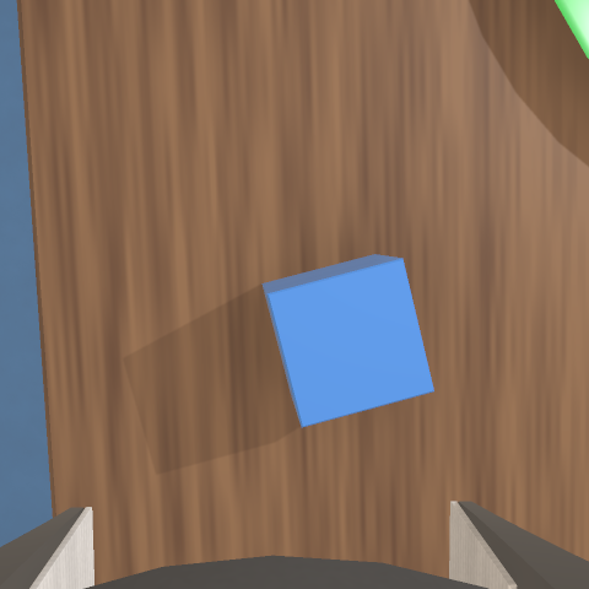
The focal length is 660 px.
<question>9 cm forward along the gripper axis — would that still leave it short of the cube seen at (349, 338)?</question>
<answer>No.</answer>
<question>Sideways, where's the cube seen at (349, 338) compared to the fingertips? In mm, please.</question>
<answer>Just about 23 mm right.</answer>
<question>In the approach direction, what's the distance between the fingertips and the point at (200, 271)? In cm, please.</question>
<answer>Looks like 10.1 cm.</answer>
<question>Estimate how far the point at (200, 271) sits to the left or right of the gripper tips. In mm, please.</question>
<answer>From here, 25 mm left.</answer>
